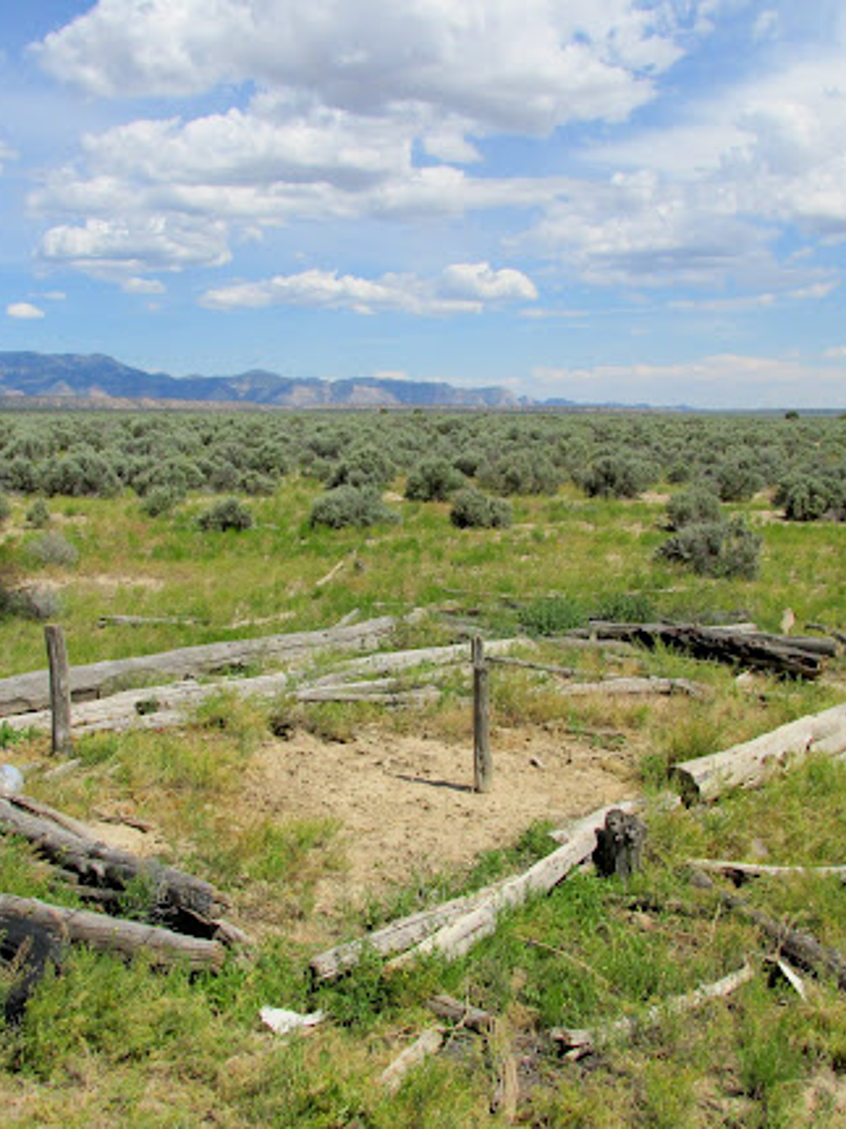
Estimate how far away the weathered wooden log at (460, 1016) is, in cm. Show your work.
Endpoints: (427, 1002), (491, 1028)
True size ≈ 37.4 cm
Apparent size = √((491 − 427)² + (1028 − 1002)²) = 69 px
Focal length ≈ 1000 px
Distance from the camera = focal length × true size ÷ apparent size = 1000 × 37.4 ÷ 69 = 542.0 cm
